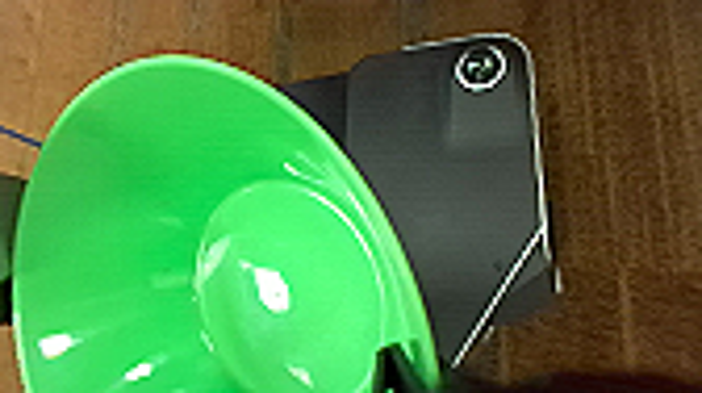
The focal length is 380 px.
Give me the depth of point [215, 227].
19.2 centimeters
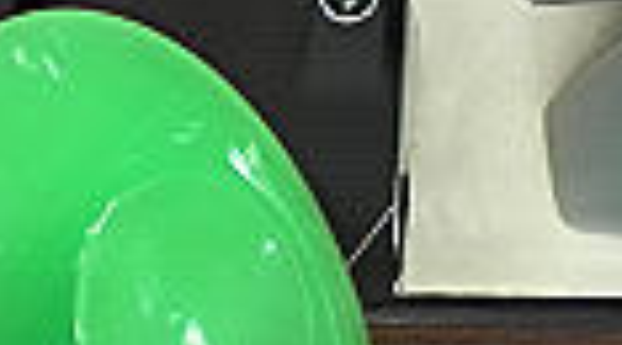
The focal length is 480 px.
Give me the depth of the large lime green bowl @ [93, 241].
17.8 centimeters
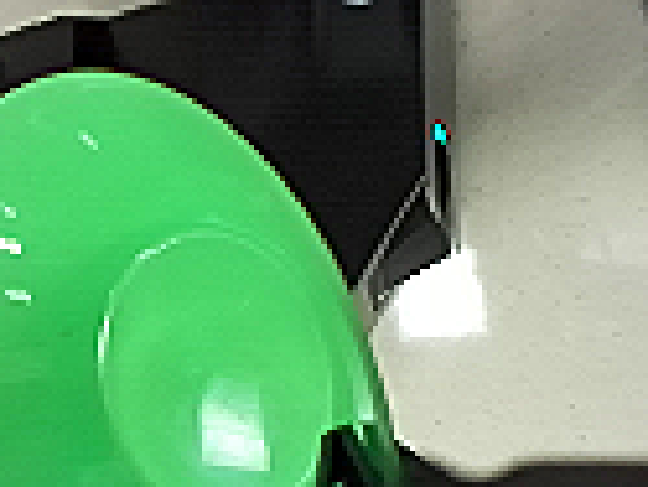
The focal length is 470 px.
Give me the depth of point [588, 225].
65.2 centimeters
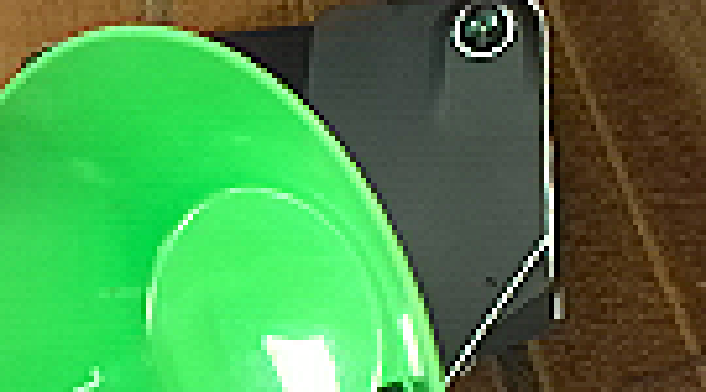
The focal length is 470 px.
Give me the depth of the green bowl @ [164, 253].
18.4 centimeters
